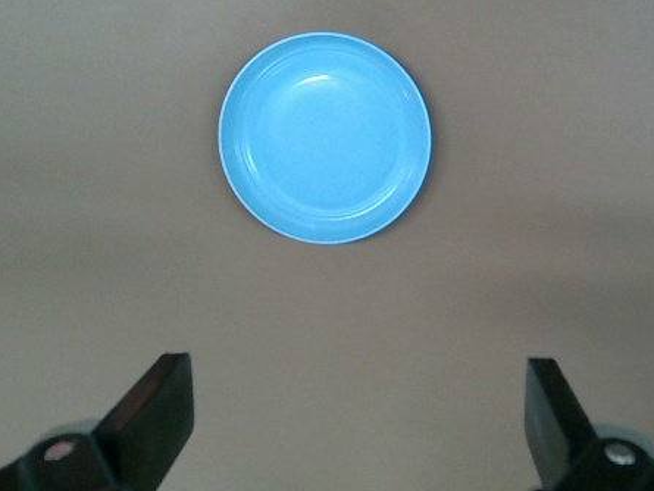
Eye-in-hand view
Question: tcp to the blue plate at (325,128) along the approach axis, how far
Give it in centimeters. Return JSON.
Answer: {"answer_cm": 39.1}

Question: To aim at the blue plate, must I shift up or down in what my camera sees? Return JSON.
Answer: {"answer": "up"}

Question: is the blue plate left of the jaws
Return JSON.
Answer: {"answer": true}

